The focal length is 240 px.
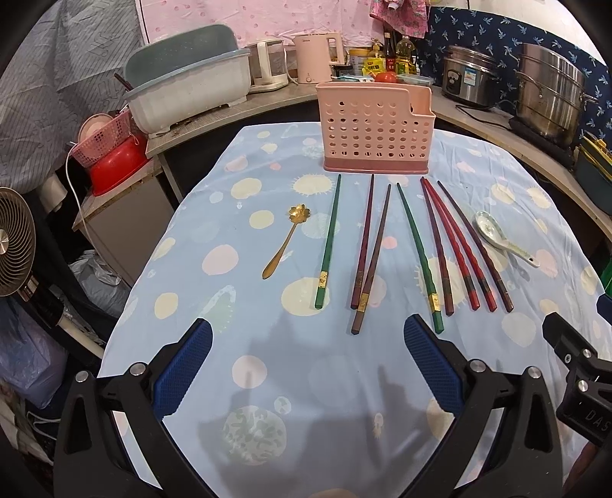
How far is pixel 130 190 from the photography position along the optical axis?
53.8 cm

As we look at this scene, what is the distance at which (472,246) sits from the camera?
0.246 metres

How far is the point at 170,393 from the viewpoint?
0.063 metres

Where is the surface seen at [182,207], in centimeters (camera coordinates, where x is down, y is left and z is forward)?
(-7.4, 21.9, 37.0)

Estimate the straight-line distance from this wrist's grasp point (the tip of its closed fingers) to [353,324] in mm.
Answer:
86

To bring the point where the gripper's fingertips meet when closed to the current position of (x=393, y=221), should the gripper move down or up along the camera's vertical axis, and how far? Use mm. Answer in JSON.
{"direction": "up", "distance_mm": 71}

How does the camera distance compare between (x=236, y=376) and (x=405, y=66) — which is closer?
(x=236, y=376)

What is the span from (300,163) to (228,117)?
30.3 centimetres

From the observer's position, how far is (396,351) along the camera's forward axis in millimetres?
179

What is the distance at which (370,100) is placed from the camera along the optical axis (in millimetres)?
285

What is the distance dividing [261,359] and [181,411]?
93mm

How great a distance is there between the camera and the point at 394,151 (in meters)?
0.342

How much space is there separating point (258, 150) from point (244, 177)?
10.7cm

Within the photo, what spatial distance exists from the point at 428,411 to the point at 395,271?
0.146 metres

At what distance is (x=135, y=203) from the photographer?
56.9 centimetres

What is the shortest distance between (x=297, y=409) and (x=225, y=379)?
0.067 meters

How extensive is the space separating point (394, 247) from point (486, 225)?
15.3 centimetres

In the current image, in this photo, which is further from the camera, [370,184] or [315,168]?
[315,168]

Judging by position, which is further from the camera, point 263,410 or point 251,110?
point 251,110

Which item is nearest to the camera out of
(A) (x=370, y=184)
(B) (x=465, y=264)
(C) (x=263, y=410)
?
(C) (x=263, y=410)

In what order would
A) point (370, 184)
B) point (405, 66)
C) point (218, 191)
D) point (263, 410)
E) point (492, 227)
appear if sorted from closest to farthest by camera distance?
point (263, 410), point (492, 227), point (370, 184), point (218, 191), point (405, 66)

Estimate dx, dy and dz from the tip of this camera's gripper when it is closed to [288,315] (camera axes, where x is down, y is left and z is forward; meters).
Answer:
(0.028, 0.017, 0.085)

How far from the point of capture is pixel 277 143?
1.572ft

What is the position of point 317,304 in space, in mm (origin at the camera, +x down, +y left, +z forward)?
(52, -10, 217)

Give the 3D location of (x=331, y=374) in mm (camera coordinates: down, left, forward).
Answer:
(102, -20, 172)

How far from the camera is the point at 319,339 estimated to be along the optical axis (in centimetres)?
19.6

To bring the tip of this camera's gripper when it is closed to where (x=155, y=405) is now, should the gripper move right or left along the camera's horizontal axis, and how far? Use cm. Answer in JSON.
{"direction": "left", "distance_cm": 4.9}
